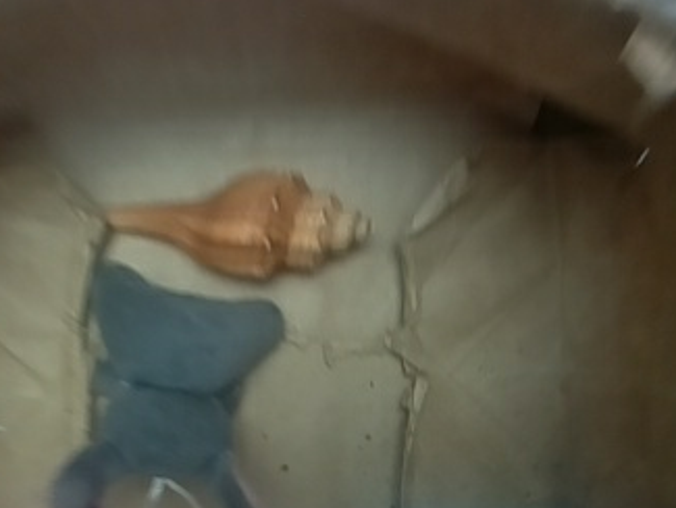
Operator: How far away from the viewer does the gray animal at (165, 388) sit? A rough figure will do.
Robot: Its depth is about 198 millimeters.
Operator: Distance of the surface at (167, 421) from the lens? A rough figure will do.
Robot: It's 197 millimeters away.
Operator: At what distance from the camera does the surface at (431, 215) appear? A rough figure will do.
Robot: 216 millimeters, roughly.
Operator: How far is the surface at (55, 196) from where the picture was taken? A rough figure will do.
Robot: The camera is 205 millimeters from the surface at (55, 196).
Operator: Camera distance of the surface at (631, 350)? A rough figure will do.
Robot: It's roughly 223 millimeters from the lens.
